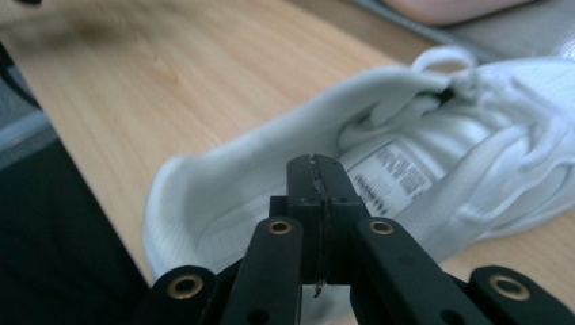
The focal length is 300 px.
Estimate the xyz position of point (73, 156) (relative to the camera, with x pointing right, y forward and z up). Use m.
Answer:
(-0.157, 0.216, 0.005)

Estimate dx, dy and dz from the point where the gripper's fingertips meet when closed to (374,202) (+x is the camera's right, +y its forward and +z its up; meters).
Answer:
(0.031, 0.021, -0.010)

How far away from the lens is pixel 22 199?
0.269 m

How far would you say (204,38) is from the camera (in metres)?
0.289

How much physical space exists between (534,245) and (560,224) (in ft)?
0.083

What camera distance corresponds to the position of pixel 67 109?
0.242m

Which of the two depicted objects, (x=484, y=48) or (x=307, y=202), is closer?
(x=307, y=202)

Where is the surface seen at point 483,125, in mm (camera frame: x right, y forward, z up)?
(85, 126, 16)

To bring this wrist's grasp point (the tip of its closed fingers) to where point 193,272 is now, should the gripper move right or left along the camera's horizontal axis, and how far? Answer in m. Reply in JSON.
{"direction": "left", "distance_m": 0.028}

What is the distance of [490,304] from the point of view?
53 mm

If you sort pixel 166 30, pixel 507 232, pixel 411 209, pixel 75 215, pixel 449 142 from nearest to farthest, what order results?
1. pixel 411 209
2. pixel 449 142
3. pixel 507 232
4. pixel 75 215
5. pixel 166 30

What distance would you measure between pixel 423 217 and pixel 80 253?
0.271 meters

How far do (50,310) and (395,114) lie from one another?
278mm

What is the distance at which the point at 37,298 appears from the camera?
0.225 metres

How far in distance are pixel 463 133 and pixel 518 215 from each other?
48 millimetres

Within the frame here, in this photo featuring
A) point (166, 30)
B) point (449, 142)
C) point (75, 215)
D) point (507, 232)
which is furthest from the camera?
point (166, 30)

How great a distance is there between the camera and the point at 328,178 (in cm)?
9.8

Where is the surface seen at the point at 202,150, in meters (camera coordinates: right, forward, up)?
(-0.061, 0.216, 0.009)

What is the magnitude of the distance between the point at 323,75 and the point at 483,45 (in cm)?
15.1

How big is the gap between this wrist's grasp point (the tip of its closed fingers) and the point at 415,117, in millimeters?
71

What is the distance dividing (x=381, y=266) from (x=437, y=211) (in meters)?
0.034

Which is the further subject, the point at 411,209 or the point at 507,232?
the point at 507,232

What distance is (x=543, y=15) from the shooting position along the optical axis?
28.8 centimetres

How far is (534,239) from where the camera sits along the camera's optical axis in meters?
0.174

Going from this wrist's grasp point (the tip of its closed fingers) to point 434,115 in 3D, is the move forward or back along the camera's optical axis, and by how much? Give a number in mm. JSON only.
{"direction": "forward", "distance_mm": 31}

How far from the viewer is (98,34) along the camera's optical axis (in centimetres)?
29.8

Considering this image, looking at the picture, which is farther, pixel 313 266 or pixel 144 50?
pixel 144 50
